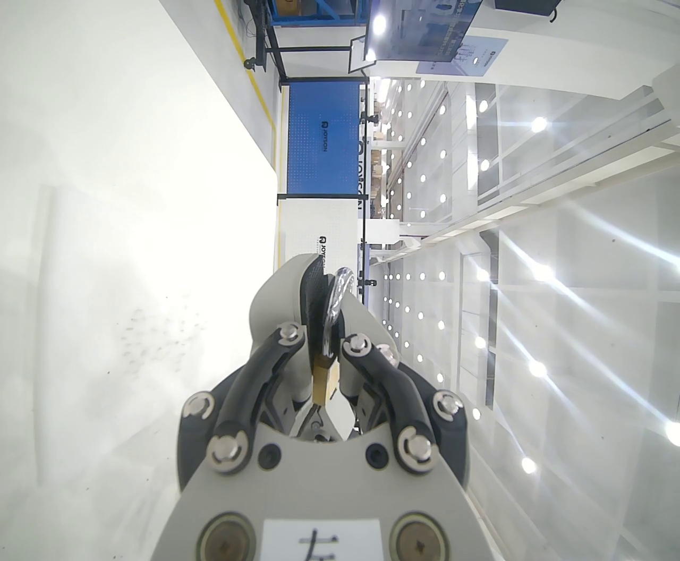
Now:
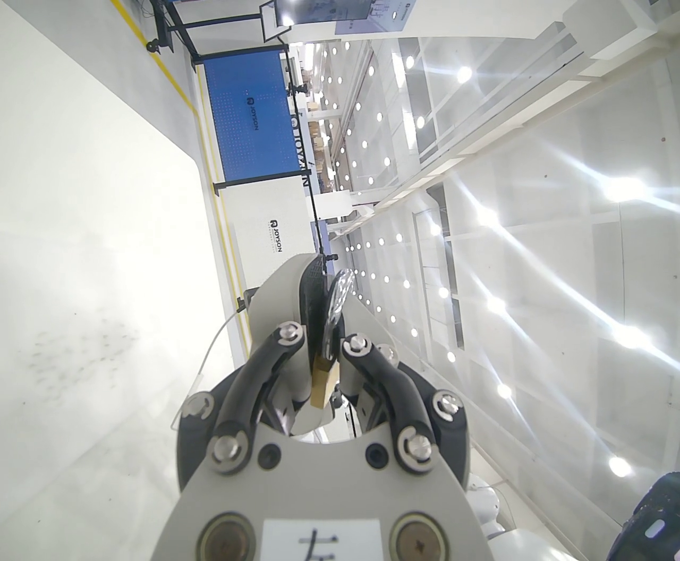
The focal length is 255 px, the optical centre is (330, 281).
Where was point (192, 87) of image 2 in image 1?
[275, 105]
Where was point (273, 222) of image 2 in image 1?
[322, 238]
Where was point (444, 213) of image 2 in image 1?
[495, 260]
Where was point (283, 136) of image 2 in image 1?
[348, 160]
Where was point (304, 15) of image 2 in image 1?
[388, 52]
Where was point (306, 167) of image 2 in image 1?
[364, 191]
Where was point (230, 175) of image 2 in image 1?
[292, 188]
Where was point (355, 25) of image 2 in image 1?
[437, 67]
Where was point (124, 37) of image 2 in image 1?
[226, 52]
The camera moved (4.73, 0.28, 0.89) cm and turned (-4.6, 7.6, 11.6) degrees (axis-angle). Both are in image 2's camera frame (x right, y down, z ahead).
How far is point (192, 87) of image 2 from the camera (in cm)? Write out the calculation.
Match in image 1: (275, 105)
Lens distortion: too large to triangulate
Depth ≈ 262.1 cm
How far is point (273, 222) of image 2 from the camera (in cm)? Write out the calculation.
Match in image 1: (322, 238)
Lens distortion: small
With the camera's turn undone = (322, 238) rotated by (4.6, -7.6, -11.6) degrees = (277, 222)
Shift in x = 277 - 273 = 4 px, too small to triangulate
Depth ≈ 316.7 cm
